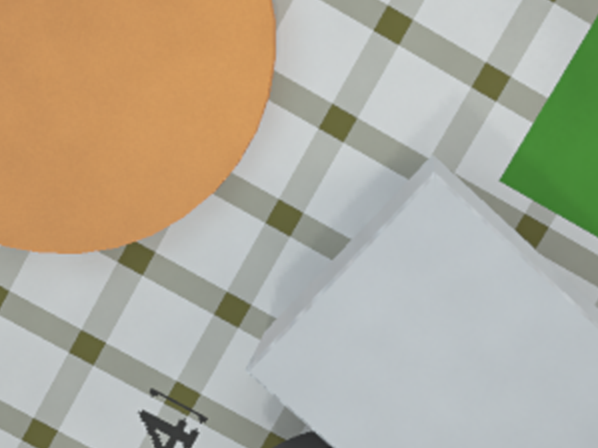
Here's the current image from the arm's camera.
The straight-line distance between the coaster @ (51, 29) and the box @ (459, 367) is 12 cm.
The photo places the spot at (49, 149) at a depth of 23 cm.
Straight-line distance, the spot at (237, 99) to the spot at (49, 149): 5 cm.
Seen from the camera, the coaster @ (51, 29) lies at a depth of 22 cm.
The distance of the spot at (19, 291) from the spot at (29, 175) is about 3 cm.
The depth of the box @ (459, 367) is 20 cm.
Looking through the camera, the spot at (237, 99) is about 22 cm away.
From where the picture was taken, the spot at (101, 151) is about 23 cm away.
